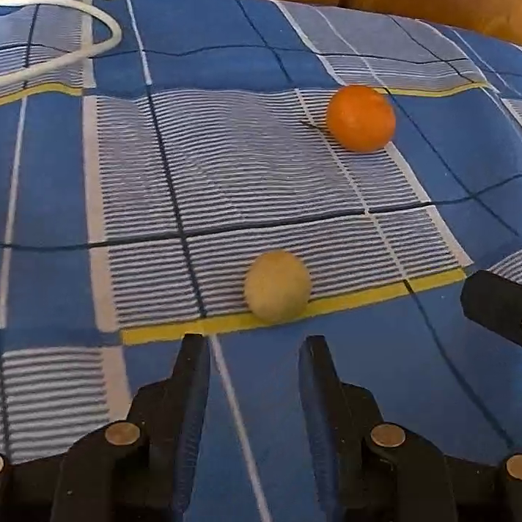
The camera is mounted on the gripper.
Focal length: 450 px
[request] Before the grasp: does the orange near 358,116 fit within a 20 mm grip aperture?
[reply] nope
[request] the fuzzy pale fruit near 277,286 how wide
[reply] approximately 25 mm
[request] Give me the range from the camera to the orange near 358,116.
[reply] approximately 238 mm
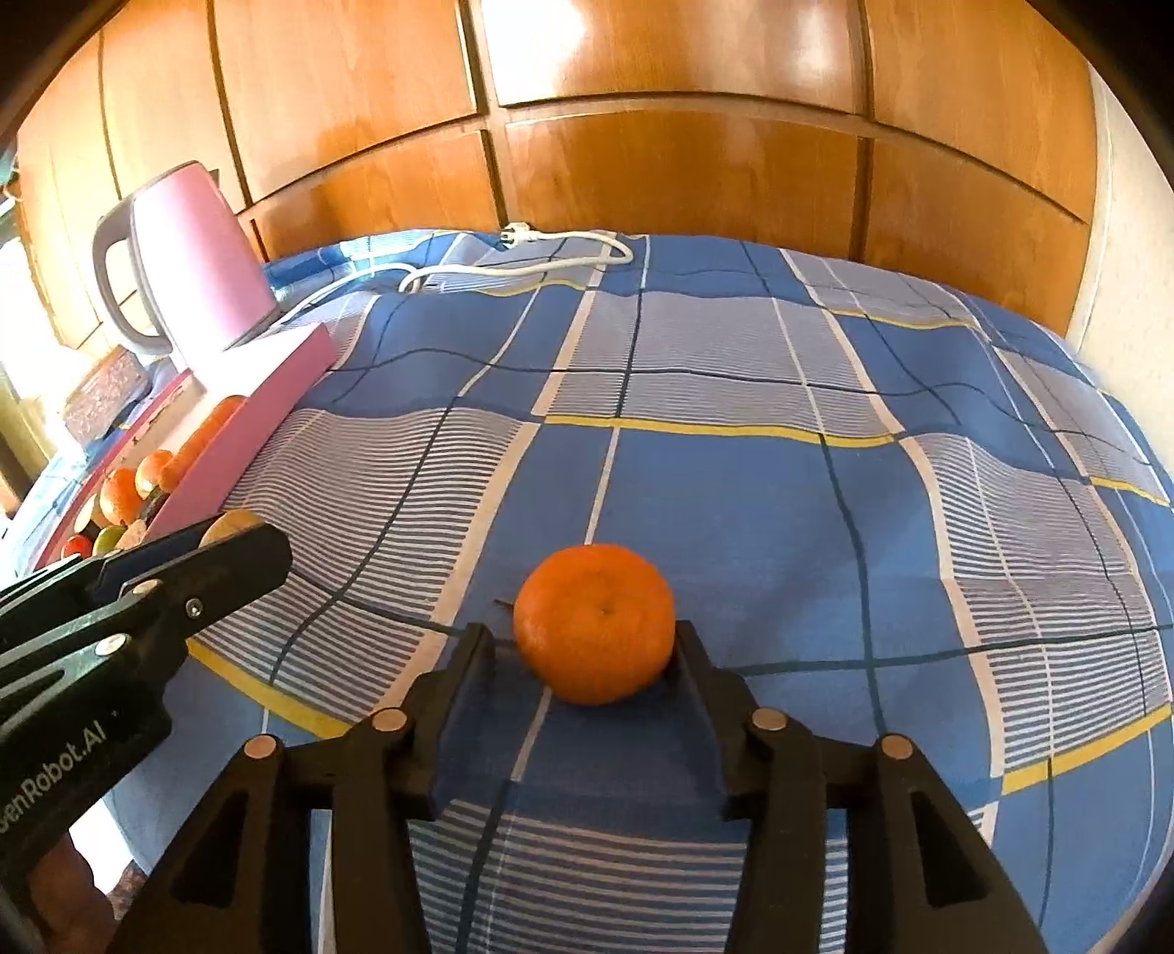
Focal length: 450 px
[request] Give me the range from the camera to the orange near 593,614.
[reply] approximately 99 mm
